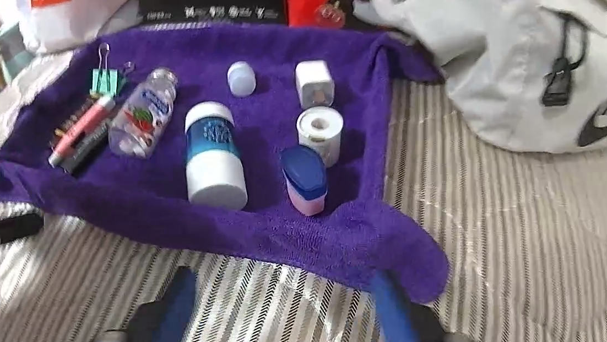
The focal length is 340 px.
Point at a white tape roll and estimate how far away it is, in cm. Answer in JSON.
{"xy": [320, 125], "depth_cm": 22.1}
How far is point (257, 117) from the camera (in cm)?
26.9
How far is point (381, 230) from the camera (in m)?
0.16
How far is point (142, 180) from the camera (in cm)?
24.0
